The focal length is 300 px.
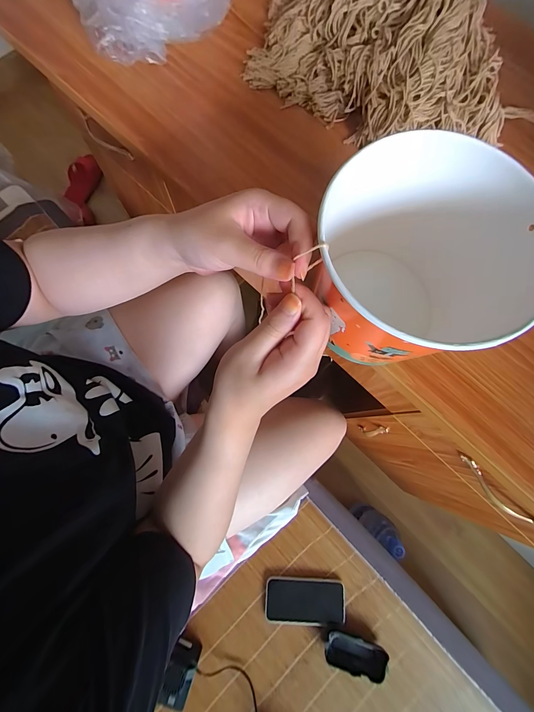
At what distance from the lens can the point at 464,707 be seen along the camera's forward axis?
0.505 metres

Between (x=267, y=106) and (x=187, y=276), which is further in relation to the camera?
(x=187, y=276)

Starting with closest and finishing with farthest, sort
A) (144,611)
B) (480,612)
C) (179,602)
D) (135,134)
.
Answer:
1. (144,611)
2. (179,602)
3. (135,134)
4. (480,612)

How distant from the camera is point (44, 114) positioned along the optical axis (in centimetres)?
130.3

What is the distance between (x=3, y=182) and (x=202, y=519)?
36.00 inches

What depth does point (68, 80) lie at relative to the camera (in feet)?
1.280

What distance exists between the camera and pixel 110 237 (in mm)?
287

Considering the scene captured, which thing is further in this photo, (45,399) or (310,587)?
(310,587)

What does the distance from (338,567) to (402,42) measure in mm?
787

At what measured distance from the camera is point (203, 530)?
1.048 ft

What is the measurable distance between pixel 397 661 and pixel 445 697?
0.323 feet

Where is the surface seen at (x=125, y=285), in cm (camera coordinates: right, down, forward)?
(-14.9, -7.3, 31.2)

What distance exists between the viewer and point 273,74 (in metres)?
0.384

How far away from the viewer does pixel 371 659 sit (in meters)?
0.527

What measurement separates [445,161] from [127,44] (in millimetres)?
425

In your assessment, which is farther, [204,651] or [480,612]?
[480,612]

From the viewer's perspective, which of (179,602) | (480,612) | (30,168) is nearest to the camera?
(179,602)

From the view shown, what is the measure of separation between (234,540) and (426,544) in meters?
0.699

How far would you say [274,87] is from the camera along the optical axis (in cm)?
39.3

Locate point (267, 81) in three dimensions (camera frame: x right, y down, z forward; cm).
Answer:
(0.0, -35.7, 38.7)

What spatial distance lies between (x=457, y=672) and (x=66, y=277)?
867 millimetres

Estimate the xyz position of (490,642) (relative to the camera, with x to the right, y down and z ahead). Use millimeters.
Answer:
(619, 792, 822)

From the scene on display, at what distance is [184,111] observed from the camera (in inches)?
15.22
